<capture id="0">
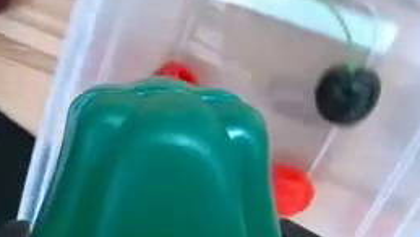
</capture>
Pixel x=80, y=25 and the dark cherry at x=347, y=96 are 11.1 cm apart.
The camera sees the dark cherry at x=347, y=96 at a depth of 22.3 cm.
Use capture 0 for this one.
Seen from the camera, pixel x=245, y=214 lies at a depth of 8.2 cm.
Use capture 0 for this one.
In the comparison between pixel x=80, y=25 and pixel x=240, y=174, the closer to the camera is pixel x=240, y=174.
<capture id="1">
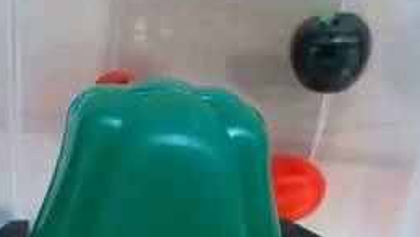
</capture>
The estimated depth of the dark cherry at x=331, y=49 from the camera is 17.1 cm.
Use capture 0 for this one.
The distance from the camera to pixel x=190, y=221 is 7.7 cm.
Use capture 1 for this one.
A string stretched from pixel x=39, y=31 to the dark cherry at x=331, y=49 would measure 10.6 cm.
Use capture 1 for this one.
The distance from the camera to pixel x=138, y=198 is 7.6 cm.
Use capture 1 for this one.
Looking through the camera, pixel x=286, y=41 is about 19.4 cm away.
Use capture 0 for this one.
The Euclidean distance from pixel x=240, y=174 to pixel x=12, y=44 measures 22.0 cm.
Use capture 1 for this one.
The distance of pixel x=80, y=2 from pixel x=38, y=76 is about 3.5 cm.
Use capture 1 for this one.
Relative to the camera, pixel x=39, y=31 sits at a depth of 19.9 cm.
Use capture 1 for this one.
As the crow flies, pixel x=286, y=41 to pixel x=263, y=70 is 1.3 cm.
